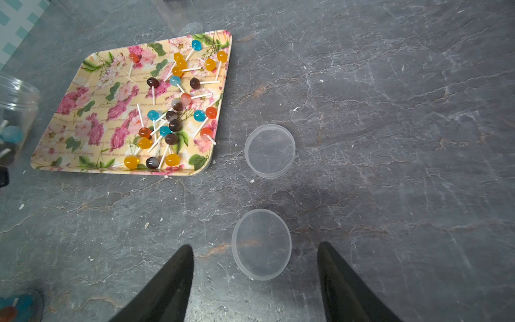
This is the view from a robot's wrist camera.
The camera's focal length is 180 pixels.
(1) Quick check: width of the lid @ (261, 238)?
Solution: 5.6 centimeters
